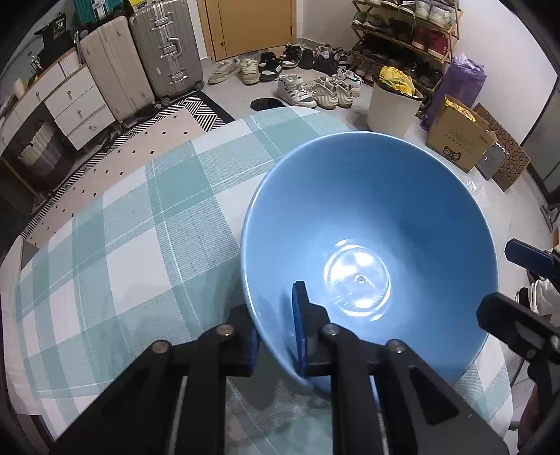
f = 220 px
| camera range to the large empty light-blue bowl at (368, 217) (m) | 0.17 |
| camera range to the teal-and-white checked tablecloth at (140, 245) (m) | 0.20 |
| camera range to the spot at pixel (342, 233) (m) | 0.17 |
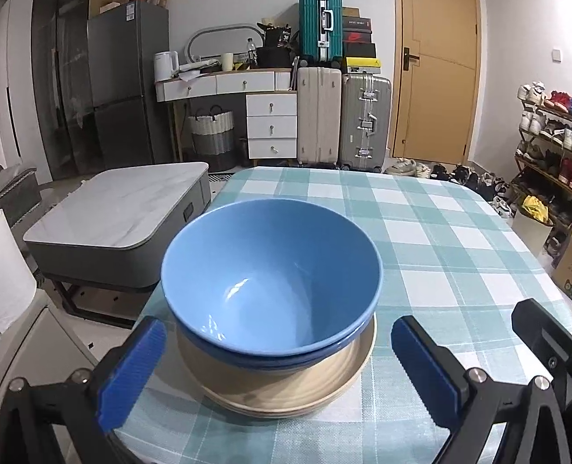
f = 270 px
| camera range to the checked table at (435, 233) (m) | 0.46 |
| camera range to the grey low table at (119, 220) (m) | 0.67 |
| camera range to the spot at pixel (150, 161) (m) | 1.85 |
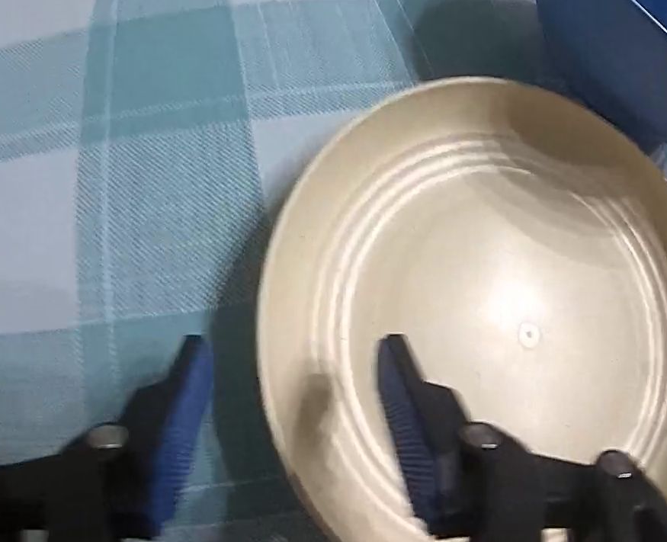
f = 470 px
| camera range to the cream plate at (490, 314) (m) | 0.17 |
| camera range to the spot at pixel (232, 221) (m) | 0.17 |
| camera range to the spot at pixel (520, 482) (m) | 0.07 |
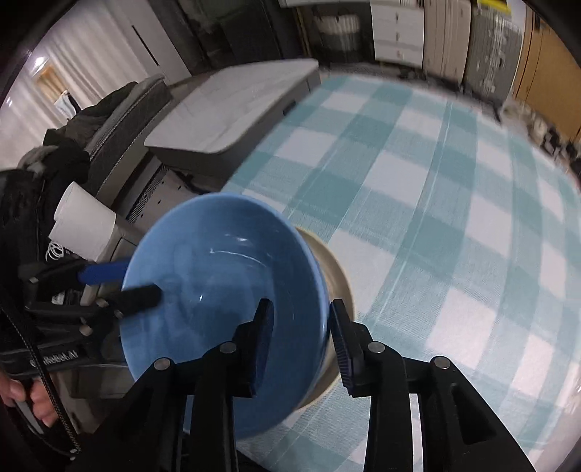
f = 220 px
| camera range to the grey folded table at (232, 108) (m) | 0.60 |
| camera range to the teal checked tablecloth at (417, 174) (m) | 0.28 |
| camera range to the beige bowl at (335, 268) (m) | 0.21 |
